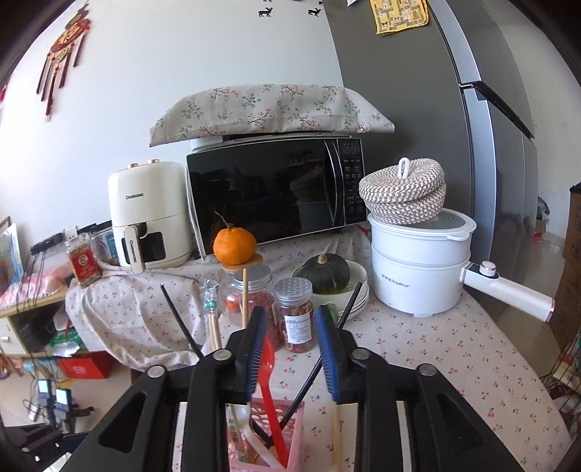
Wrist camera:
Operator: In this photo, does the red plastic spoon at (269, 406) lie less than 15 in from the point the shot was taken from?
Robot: Yes
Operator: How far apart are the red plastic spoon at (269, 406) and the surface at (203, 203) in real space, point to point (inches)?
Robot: 16.8 in
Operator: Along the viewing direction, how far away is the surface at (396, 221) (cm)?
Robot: 35.2 cm
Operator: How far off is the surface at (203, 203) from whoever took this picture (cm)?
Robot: 46.0 cm
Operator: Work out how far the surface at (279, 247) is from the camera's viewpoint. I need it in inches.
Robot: 23.3 in
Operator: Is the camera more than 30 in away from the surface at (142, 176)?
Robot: No
